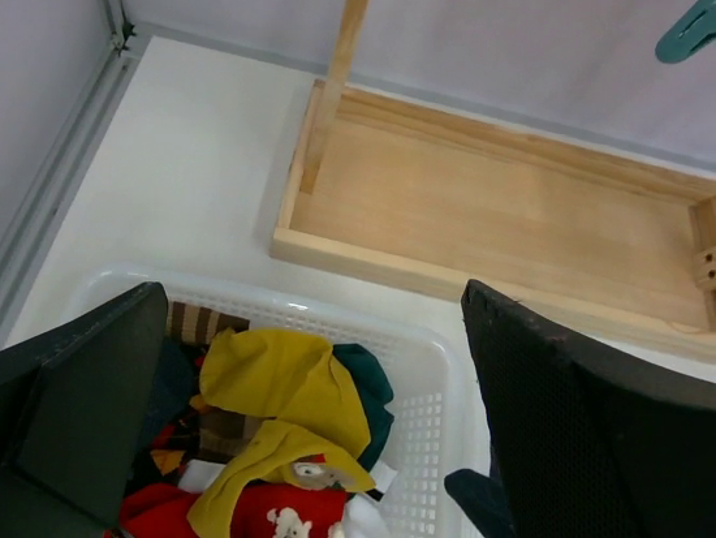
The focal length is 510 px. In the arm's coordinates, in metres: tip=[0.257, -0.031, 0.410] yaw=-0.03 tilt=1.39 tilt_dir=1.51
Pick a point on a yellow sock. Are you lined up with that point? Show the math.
Yellow sock: at (270, 374)
Going straight down, the gripper lands at: (255, 436)
Gap right in the image ≈ 0.011 m
Gap up in the image ≈ 0.055 m
Image right, in the arm's axes = (cos(yaw), sin(yaw)) = (cos(-0.03), sin(-0.03)) = (1.000, -0.030)
Image up, in the arm's axes = (-sin(yaw), cos(yaw)) = (0.030, 1.000)
Move = gap right * image right + gap up * image up = 0.011 * (1.000, -0.030) + 0.055 * (0.030, 1.000) = (0.013, 0.055) m
New position = tip + move = (0.257, -0.031) + (0.013, 0.055) = (0.270, 0.024) m
Distance to move = sqrt(0.013^2 + 0.055^2) = 0.057 m
Lined up (within 0.02 m)? 0.057 >= 0.02, so no
